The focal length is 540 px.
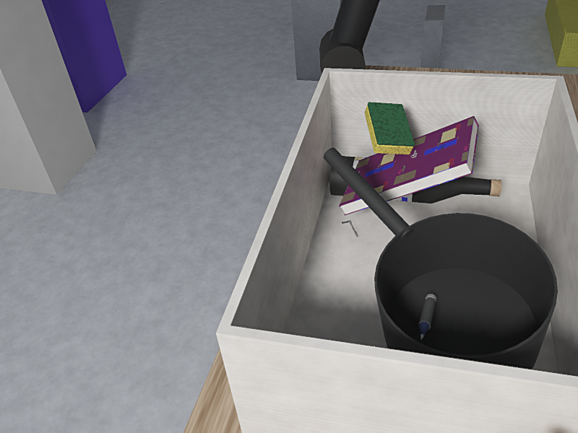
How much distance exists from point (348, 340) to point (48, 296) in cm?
166.0

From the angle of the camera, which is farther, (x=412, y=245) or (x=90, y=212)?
(x=90, y=212)

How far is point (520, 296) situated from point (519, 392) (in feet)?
0.807

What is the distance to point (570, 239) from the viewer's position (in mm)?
725

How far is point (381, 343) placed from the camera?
78.0 cm

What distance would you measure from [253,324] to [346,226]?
0.387 metres

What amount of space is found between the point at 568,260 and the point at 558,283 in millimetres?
51

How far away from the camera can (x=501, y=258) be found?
0.708 metres

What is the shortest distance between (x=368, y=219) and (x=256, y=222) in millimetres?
1375

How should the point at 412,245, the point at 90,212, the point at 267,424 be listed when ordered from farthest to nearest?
1. the point at 90,212
2. the point at 412,245
3. the point at 267,424

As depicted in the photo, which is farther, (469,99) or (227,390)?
(469,99)

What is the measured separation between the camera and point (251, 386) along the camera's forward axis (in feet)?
1.958

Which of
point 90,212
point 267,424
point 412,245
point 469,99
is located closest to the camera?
point 267,424

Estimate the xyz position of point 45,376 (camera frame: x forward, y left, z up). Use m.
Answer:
(1.813, 0.816, -0.536)

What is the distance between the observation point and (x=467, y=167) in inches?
29.78

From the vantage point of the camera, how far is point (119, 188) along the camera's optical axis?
2597 millimetres

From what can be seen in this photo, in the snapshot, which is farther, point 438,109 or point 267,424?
point 438,109

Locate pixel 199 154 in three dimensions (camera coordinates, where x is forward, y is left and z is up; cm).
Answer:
(277.0, 45.6, 31.6)

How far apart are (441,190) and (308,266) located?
0.277 meters

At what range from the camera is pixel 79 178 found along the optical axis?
105.83 inches

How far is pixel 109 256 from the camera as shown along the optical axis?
7.343ft

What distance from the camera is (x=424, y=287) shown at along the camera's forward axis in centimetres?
75.4

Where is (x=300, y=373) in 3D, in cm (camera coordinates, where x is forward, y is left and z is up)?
(55.7, -1.2, -16.2)
